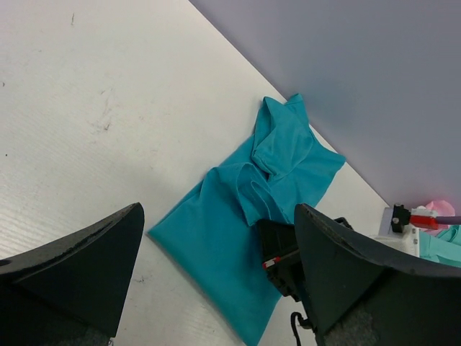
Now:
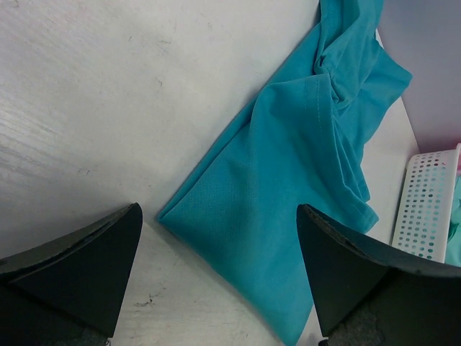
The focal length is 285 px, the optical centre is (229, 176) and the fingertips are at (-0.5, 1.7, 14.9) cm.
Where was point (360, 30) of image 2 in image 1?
[289, 133]
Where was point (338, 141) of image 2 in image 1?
[260, 197]
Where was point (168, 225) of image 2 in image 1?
[152, 236]
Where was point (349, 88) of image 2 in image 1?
[282, 167]
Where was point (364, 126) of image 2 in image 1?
[304, 191]
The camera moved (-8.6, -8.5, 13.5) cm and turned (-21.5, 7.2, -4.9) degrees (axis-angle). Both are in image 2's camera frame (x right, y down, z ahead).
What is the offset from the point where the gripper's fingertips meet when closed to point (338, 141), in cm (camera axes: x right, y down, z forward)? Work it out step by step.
Match in image 1: (260, 197)
Lens distortion: small
With the camera's turn undone = (260, 197) rotated by (21.5, -7.2, 4.9) degrees = (227, 89)
Shift in x = 227 - 338 = -111 px
Pixels from centre = 227 - 229 = -2 px
Depth = (focal length * move right - pixels from centre * move ahead) / shift = (285 * (-8.6) - (-2) * 13.5) / (-111) = (-2451 - (-27)) / (-111) = -2424 / (-111) = 21.8 cm
Right of the camera ~ 8.5 cm
Down from the camera ~ -2.7 cm
From the fingertips = (right, down, depth) - fingertips = (8.5, -2.7, 21.8) - (-0.5, 1.7, 14.9) = (9.0, -4.4, 6.9) cm
Would the fingertips close on that exact spot? no
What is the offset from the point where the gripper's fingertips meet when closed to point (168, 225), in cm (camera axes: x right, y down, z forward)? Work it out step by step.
Match in image 1: (152, 236)
Lens distortion: small
With the camera's turn undone = (152, 236) rotated by (21.5, -7.2, 4.9) degrees = (112, 119)
Shift in y = 119 - 225 = -106 px
Pixels from centre = 119 - 176 = -57 px
Depth = (focal length * move down - pixels from centre * move ahead) / shift = (285 * (-8.5) - (-57) * 13.5) / (-106) = (-2422.5 - (-769.5)) / (-106) = -1653 / (-106) = 15.6 cm
Right of the camera = (x - centre x) * depth / focal length = (168 - 229) * 15.6 / 285 = -3.3 cm
Down from the camera = (y - centre y) * depth / focal length = (225 - 176) * 15.6 / 285 = 2.7 cm
From the fingertips = (right, down, depth) - fingertips = (-3.3, 2.7, 15.6) - (-0.5, 1.7, 14.9) = (-2.8, 1.0, 0.7) cm
Would the fingertips close on that exact spot? maybe
